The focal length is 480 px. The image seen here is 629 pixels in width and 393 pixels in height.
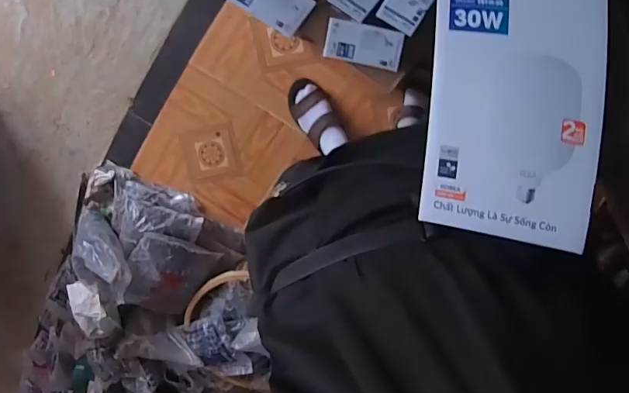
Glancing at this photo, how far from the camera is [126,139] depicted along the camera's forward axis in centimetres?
133.5

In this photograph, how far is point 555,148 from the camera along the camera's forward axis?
23.7cm

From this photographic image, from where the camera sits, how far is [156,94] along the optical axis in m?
1.299

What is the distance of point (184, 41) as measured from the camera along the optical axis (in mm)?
1251

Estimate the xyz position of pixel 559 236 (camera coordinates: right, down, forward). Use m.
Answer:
(0.138, 0.019, 0.242)

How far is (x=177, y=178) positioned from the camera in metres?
1.359

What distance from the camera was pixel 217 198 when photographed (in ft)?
4.474

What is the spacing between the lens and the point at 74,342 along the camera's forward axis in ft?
4.482

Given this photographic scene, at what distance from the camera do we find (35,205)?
4.912 ft

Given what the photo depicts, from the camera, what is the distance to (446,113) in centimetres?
26.6
